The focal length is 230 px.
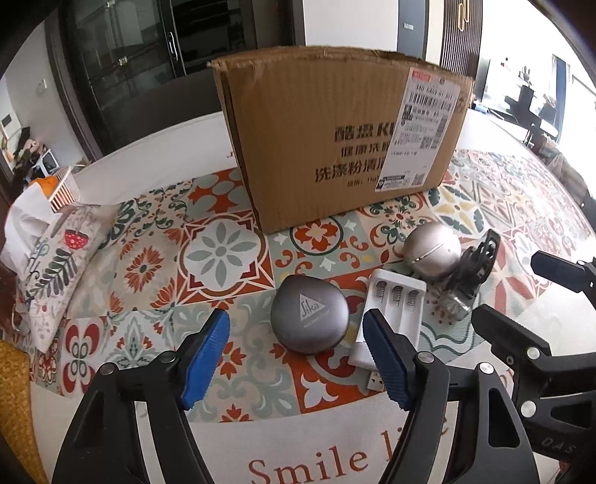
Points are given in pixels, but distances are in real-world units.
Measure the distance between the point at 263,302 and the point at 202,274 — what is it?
66 mm

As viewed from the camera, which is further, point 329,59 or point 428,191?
point 428,191

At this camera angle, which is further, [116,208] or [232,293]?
[116,208]

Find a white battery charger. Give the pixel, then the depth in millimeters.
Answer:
[392, 308], 161 millimeters

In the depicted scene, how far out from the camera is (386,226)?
0.22 meters

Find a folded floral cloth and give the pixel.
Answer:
[59, 268]

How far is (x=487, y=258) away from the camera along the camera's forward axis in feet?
0.45

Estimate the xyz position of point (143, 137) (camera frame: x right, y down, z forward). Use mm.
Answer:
(-404, -309, 455)

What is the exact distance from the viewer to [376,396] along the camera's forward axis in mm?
131

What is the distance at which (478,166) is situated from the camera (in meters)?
0.29

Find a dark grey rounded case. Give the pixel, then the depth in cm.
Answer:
[310, 314], 14.3 cm

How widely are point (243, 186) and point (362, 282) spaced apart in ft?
0.59

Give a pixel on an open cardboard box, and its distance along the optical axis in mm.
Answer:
[335, 148], 161 mm

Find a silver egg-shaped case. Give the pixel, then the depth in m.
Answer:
(432,251), 0.164 m

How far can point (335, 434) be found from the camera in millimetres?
118

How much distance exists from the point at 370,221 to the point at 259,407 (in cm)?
19.6

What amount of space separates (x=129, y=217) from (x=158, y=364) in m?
0.28

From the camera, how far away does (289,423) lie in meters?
0.12

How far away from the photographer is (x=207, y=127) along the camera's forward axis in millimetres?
409

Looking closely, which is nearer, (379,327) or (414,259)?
(379,327)

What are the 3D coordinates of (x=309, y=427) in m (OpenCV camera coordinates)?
(0.009, 0.118, 0.123)

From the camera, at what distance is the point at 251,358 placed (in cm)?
15.4
